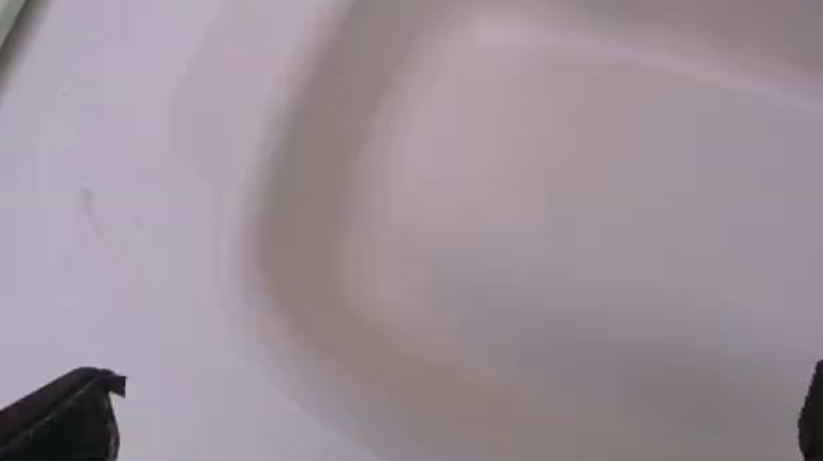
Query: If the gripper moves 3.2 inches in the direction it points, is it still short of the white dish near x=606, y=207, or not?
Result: yes
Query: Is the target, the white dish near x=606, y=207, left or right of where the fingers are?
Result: right
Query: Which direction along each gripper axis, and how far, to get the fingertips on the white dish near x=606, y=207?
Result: 1.5 inches right, 1.2 inches down, 4.0 inches forward
